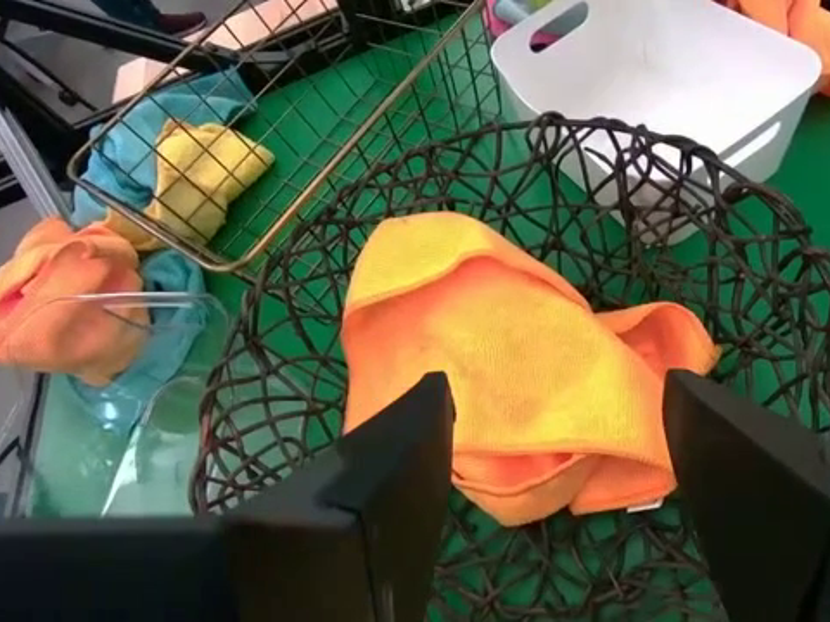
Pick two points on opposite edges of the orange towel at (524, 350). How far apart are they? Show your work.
Real span ≈ 12.7 cm
Opposite edges: (465, 492), (557, 274)
Span in pixels = √((557 - 465)² + (492 - 274)²) = 237 px
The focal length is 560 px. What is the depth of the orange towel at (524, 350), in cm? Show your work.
Distance = focal length · real span / span in pixels = 560 · 12.7 / 237 = 30.0 cm
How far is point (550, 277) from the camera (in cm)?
31.3
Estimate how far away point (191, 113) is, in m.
0.55
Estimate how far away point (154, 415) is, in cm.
43.9
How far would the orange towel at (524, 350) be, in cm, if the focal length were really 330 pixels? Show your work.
Distance = focal length · real span / span in pixels = 330 · 12.7 / 237 = 17.7 cm
